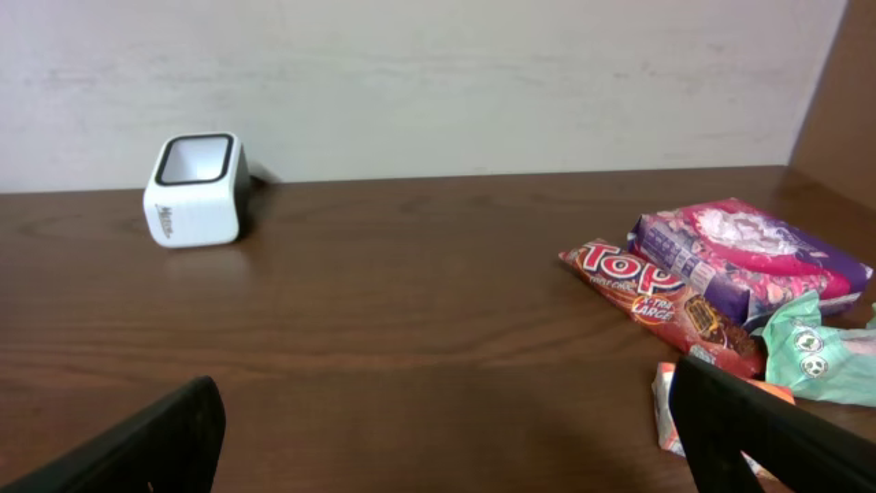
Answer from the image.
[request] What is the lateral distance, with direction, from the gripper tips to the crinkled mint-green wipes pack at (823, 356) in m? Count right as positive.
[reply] 0.239
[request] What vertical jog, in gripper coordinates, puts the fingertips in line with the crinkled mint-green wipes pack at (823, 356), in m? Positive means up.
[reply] -0.104
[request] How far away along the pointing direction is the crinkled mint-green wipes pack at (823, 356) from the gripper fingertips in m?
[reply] 0.148
